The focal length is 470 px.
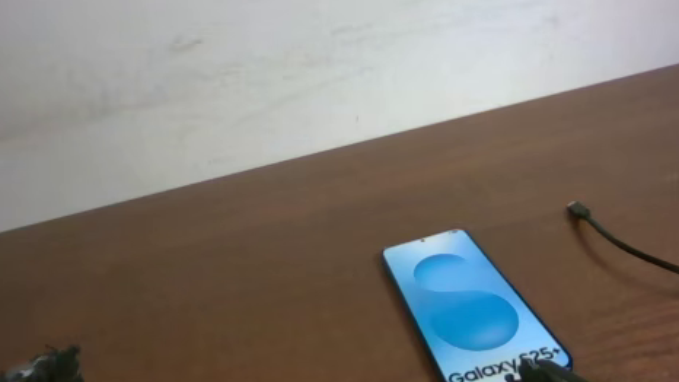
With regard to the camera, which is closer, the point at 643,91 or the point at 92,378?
the point at 92,378

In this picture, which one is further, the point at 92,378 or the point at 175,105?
the point at 175,105

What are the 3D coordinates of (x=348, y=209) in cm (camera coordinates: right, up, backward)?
(0.9, -1.9, -49.0)

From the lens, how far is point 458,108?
64.8 cm

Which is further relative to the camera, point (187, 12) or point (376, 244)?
point (187, 12)

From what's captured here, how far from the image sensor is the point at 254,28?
1.814 ft

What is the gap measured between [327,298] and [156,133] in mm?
341

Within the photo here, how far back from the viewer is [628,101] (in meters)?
0.603

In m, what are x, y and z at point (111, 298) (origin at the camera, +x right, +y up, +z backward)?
(-0.212, -0.099, -0.421)

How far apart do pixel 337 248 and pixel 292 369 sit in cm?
13.9

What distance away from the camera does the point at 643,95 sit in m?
0.608

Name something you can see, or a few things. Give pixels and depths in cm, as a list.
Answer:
- pale wall [277,38]: 56.4 cm

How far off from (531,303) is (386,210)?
175mm

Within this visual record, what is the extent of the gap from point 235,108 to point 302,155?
0.107 metres

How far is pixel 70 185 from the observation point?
1.930 feet

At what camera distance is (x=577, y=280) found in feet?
1.137

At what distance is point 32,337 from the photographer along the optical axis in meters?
0.390

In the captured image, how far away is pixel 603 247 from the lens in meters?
0.374
